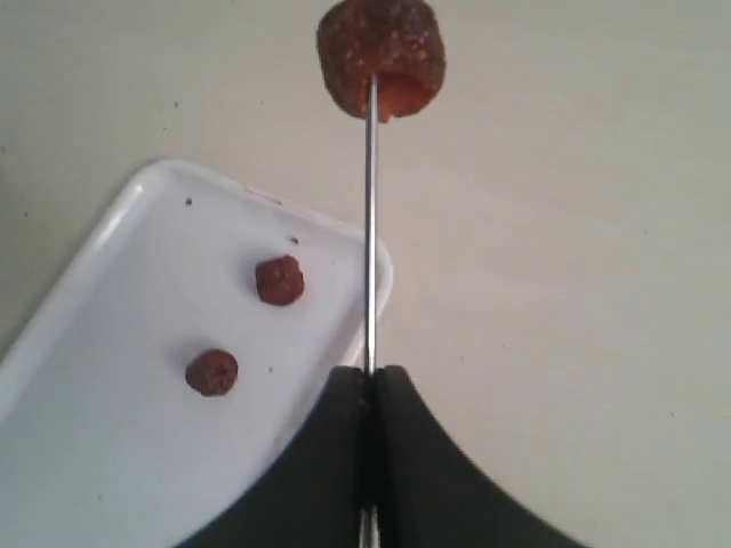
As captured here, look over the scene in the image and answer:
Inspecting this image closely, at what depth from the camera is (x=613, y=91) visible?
12.08 inches

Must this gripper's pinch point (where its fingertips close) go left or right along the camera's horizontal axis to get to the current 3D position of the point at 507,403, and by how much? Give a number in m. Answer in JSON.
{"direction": "right", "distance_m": 0.063}

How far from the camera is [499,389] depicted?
257 millimetres

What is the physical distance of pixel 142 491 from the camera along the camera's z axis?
0.930 ft

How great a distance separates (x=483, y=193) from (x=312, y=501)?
0.25 meters

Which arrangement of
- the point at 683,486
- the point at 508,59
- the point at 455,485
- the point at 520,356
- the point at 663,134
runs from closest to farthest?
1. the point at 455,485
2. the point at 683,486
3. the point at 520,356
4. the point at 663,134
5. the point at 508,59

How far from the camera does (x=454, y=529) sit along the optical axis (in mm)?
64

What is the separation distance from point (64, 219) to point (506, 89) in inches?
11.57

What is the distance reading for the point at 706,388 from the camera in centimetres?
23.6

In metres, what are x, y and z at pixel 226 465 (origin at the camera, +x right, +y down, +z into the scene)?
(-0.067, 0.104, 0.277)

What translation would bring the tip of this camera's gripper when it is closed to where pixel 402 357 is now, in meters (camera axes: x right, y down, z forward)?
(0.018, 0.018, 0.156)

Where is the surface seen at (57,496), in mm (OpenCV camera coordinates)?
(-159, 127, 295)

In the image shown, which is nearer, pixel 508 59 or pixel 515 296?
pixel 515 296

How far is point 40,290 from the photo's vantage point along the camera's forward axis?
1.173ft

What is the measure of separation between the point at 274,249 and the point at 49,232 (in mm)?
166

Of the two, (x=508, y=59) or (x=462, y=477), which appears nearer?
(x=462, y=477)

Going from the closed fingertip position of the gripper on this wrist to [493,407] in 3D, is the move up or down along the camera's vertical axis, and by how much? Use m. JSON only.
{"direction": "down", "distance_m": 0.036}

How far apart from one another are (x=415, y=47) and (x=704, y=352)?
208mm

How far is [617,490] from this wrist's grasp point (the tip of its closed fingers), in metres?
0.16

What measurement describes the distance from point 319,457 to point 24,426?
1.005 feet

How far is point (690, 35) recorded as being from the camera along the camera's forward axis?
0.31 meters

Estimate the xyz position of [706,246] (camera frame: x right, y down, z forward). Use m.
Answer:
(0.157, -0.003, 0.260)

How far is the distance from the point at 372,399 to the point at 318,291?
0.20m

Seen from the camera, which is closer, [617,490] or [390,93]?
[390,93]

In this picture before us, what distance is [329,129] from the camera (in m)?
0.35

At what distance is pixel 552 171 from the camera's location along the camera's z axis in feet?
0.97

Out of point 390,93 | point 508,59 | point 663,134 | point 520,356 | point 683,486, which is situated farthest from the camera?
point 508,59
